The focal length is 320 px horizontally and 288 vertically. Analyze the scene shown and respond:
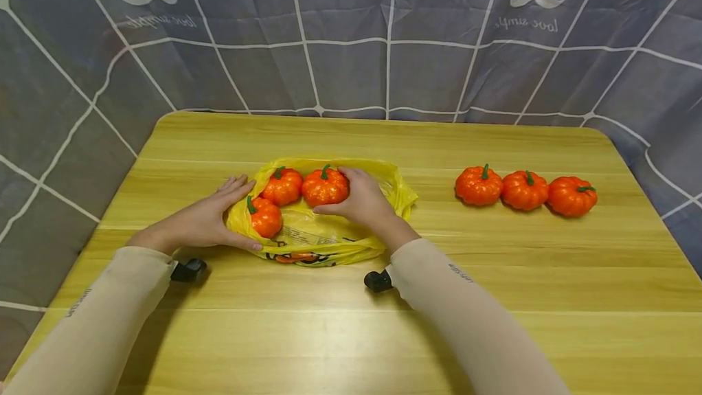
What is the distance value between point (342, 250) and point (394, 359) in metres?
0.184

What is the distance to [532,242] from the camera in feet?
1.763

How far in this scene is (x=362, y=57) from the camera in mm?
612

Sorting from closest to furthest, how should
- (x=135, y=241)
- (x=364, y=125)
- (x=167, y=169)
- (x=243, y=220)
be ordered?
1. (x=135, y=241)
2. (x=243, y=220)
3. (x=167, y=169)
4. (x=364, y=125)

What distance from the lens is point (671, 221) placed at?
22.22 inches

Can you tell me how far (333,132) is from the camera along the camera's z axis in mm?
704

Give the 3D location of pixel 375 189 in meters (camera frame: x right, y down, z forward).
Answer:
(0.039, -0.014, 0.500)

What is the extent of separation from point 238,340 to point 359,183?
0.297 meters

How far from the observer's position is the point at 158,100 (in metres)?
0.704

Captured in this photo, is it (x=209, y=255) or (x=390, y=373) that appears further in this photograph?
(x=209, y=255)

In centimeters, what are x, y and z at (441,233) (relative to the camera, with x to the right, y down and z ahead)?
(15.9, 7.0, 55.5)

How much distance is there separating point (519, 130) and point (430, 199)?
312mm

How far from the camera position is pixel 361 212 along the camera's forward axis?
474 millimetres

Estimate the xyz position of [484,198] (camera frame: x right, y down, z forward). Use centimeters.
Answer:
(23.6, 0.2, 55.9)

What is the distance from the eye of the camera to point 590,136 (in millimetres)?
702

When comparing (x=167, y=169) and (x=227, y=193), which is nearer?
(x=227, y=193)

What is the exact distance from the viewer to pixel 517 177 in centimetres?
57.2

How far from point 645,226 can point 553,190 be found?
0.187 metres

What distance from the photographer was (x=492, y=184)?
555mm

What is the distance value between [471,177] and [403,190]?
0.129m

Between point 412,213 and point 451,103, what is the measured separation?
0.291m

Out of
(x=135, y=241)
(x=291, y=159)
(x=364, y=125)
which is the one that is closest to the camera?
(x=135, y=241)

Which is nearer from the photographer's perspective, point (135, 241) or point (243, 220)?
point (135, 241)
